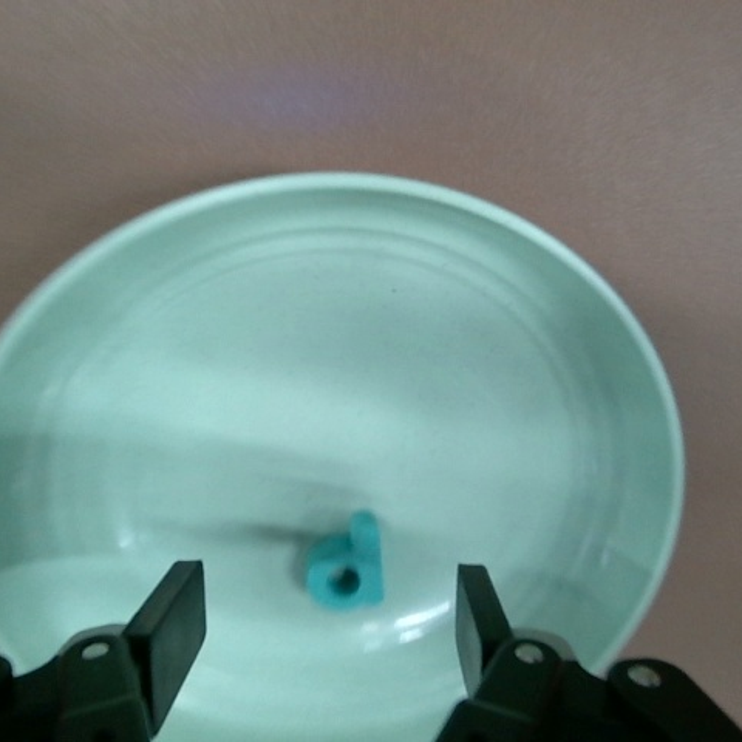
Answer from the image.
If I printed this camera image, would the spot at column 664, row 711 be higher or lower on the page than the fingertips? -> lower
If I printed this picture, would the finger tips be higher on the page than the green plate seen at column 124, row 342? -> no
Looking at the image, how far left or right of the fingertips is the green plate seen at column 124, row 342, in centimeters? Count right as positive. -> -5.4
